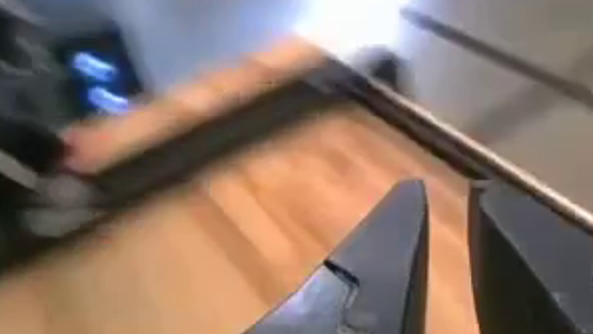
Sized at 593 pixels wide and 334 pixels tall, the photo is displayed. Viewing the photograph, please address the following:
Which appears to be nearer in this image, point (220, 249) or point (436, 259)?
point (436, 259)

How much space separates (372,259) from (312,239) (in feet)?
1.603

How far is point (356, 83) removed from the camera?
71.4cm

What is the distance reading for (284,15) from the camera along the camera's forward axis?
108.42 inches

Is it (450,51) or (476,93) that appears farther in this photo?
(450,51)

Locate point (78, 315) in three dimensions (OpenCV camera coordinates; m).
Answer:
(-0.168, 0.115, 0.559)

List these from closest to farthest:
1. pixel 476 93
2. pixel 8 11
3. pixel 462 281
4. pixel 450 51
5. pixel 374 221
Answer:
pixel 374 221 < pixel 8 11 < pixel 462 281 < pixel 476 93 < pixel 450 51

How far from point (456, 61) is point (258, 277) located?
1921 millimetres

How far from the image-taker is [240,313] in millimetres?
520

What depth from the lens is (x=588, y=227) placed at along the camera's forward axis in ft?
1.567

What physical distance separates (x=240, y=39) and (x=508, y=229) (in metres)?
2.650

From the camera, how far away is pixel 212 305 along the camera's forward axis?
534mm

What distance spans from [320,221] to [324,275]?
50.3cm

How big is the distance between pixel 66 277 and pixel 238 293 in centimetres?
16.0

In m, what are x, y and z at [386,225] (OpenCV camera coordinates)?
(0.012, 0.008, 0.088)

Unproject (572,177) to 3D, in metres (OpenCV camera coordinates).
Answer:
(0.766, 0.031, 1.734)

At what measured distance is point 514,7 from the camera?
245.6 centimetres

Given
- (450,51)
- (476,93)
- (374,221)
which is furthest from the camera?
(450,51)

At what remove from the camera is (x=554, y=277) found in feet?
0.234

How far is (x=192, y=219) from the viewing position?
617mm

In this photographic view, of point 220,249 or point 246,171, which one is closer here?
point 220,249

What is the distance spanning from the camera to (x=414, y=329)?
0.069m

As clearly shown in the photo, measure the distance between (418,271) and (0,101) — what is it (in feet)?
1.288
